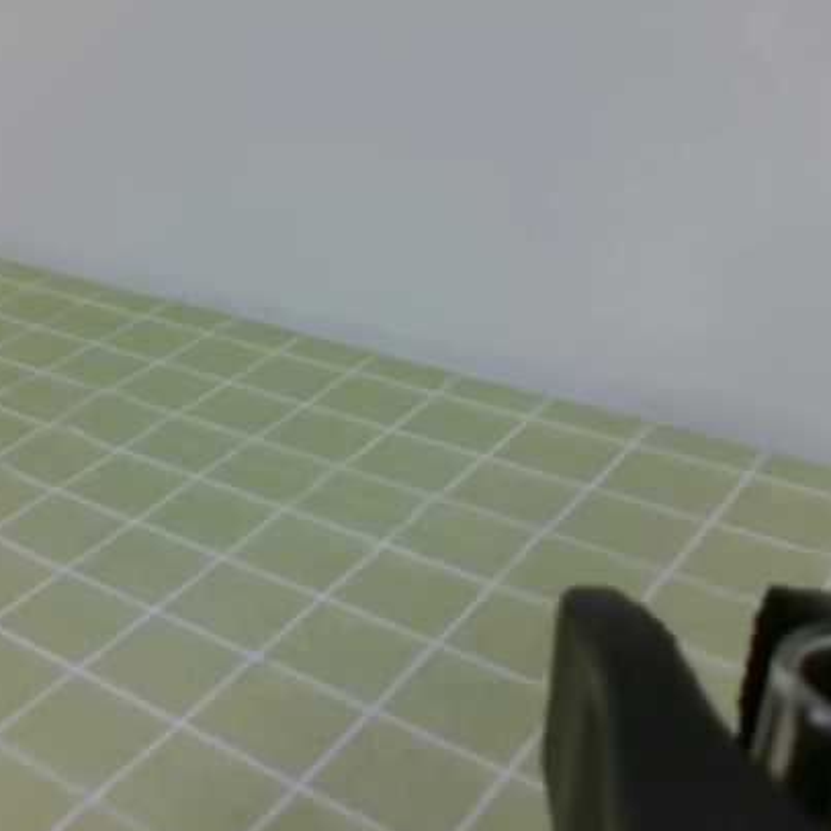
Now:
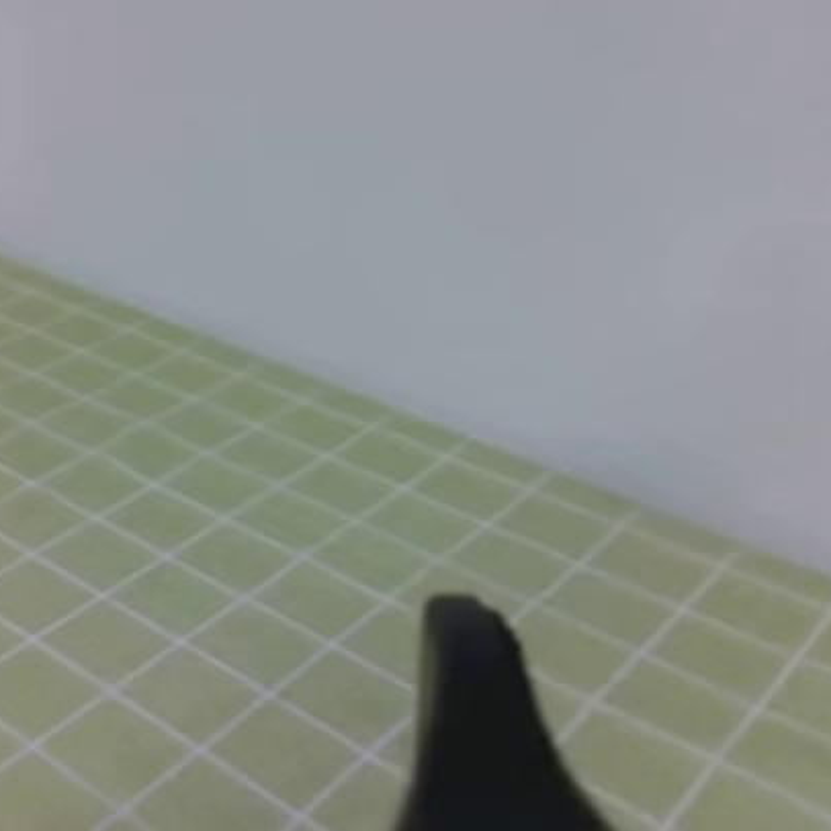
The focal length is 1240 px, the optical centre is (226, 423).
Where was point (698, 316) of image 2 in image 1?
[698, 201]
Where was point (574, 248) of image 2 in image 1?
[553, 145]
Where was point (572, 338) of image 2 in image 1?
[561, 247]
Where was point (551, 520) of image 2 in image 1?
[557, 447]
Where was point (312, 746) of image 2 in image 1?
[307, 707]
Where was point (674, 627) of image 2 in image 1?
[705, 544]
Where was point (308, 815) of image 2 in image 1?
[307, 783]
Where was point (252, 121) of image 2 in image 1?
[194, 55]
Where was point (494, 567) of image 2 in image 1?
[498, 501]
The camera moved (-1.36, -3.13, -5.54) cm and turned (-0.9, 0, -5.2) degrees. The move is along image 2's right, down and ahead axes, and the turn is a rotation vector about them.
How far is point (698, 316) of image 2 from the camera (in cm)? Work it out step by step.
Match in image 1: (698, 201)
Lens distortion: small
Without the rotation = (698, 201) rotated by (0.9, 0, 5.2) degrees = (718, 225)
Shift in y = 225 - 316 = -91 px
Pixels from centre = 225 - 423 = -198 px
Depth = (focal length * move down - pixels from centre * move ahead) / shift = (1240 * (-3.13) - (-198) * (-5.54)) / (-91) = (-3881.2 - 1096.92) / (-91) = -4978.12 / (-91) = 54.7 cm
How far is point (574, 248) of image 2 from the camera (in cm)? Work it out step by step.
Match in image 1: (553, 145)
Lens distortion: small
Without the rotation = (553, 145) rotated by (0.9, 0, 5.2) degrees = (579, 155)
Shift in y = 155 - 248 = -93 px
Pixels from centre = 155 - 423 = -268 px
Depth = (focal length * move down - pixels from centre * move ahead) / shift = (1240 * (-3.13) - (-268) * (-5.54)) / (-93) = (-3881.2 - 1484.72) / (-93) = -5365.92 / (-93) = 57.7 cm
